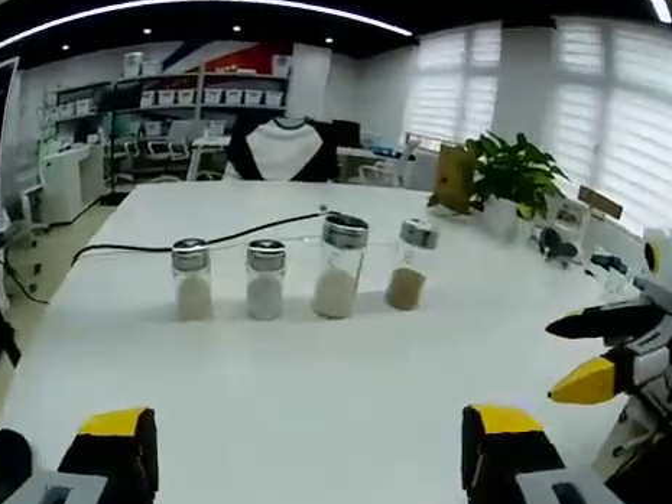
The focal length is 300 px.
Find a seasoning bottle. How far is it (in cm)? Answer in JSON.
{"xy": [346, 234], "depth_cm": 33.7}
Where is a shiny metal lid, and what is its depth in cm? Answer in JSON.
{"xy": [191, 252], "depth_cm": 31.6}
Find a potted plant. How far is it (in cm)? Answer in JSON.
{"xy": [515, 187], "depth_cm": 79.9}
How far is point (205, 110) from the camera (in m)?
4.021
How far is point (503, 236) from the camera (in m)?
0.869
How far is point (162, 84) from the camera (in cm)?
362.6
